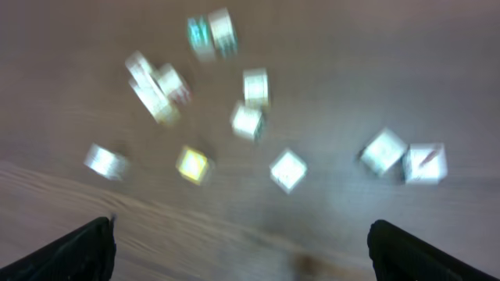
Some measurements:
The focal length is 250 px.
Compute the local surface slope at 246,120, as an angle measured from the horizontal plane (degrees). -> 4°.
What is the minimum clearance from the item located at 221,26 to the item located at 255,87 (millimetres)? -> 44 millimeters.
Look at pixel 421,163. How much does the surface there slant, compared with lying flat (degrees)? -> 0°.
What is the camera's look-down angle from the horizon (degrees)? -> 71°.
